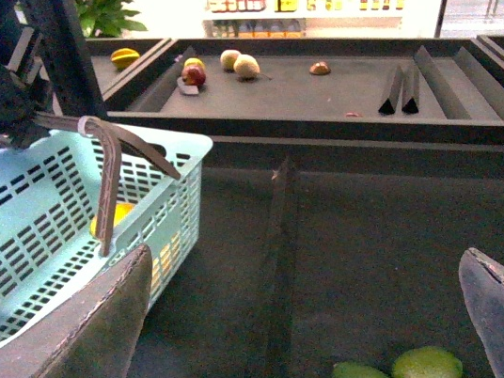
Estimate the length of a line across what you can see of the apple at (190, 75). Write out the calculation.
Real size ≈ 8.5 cm
Opposite edges: (181, 75), (205, 75)
Size in pixels = 205 − 181 = 24 px
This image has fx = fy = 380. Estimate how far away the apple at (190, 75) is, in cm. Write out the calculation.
Distance from the camera = focal length × real size / size in pixels = 380 × 8.5 / 24 = 134.6 cm
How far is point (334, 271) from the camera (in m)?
0.605
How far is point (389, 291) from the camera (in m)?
0.568
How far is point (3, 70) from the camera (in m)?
0.333
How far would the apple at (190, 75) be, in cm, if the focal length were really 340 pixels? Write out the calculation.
Distance from the camera = focal length × real size / size in pixels = 340 × 8.5 / 24 = 120.4 cm
